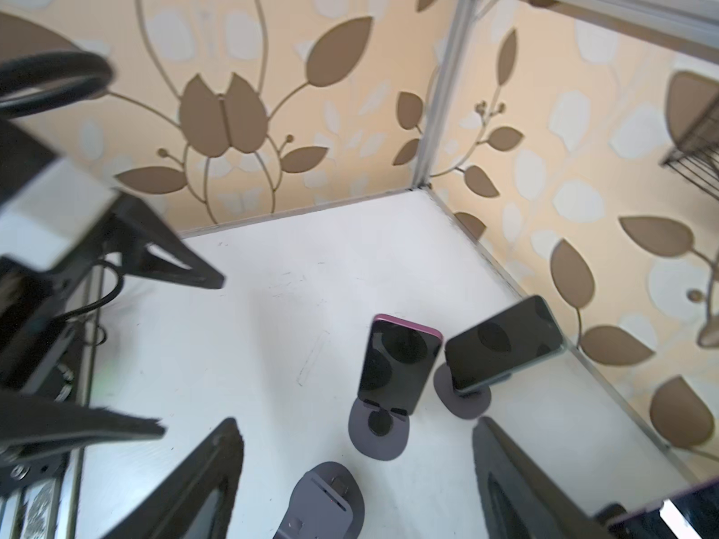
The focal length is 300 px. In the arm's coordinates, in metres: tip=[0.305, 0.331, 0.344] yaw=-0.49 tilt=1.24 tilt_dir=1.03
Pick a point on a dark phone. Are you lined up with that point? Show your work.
Dark phone: pixel (705, 510)
Spot straight below the gripper: (319, 528)
Error right in the image: about 0.347 m
Error up in the image: about 0.005 m
Image right, in the arm's axes = (cos(yaw), sin(yaw)) = (cos(-0.49), sin(-0.49)) = (0.882, -0.471)
Image up, in the arm's axes = (-sin(yaw), cos(yaw)) = (0.471, 0.882)
Move = error right * image right + error up * image up = 0.347 * (0.882, -0.471) + 0.005 * (0.471, 0.882) = (0.308, -0.159) m
New position = tip + move = (0.305, 0.331) + (0.308, -0.159) = (0.613, 0.172) m
Length of the move = sqrt(0.308^2 + (-0.159)^2) = 0.347 m
Lined up (within 0.02 m)? 0.347 >= 0.02, so no
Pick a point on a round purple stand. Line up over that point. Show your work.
Round purple stand: pixel (469, 407)
Spot straight below the gripper: (319, 528)
Error right in the image: about 0.211 m
Error up in the image: about 0.133 m
Image right, in the arm's axes = (cos(yaw), sin(yaw)) = (cos(-0.49), sin(-0.49)) = (0.882, -0.471)
Image up, in the arm's axes = (-sin(yaw), cos(yaw)) = (0.471, 0.882)
Move = error right * image right + error up * image up = 0.211 * (0.882, -0.471) + 0.133 * (0.471, 0.882) = (0.249, 0.018) m
New position = tip + move = (0.305, 0.331) + (0.249, 0.018) = (0.554, 0.349) m
Length of the move = sqrt(0.249^2 + 0.018^2) = 0.250 m
Lined up already (within 0.02 m)? 0.250 >= 0.02, so no
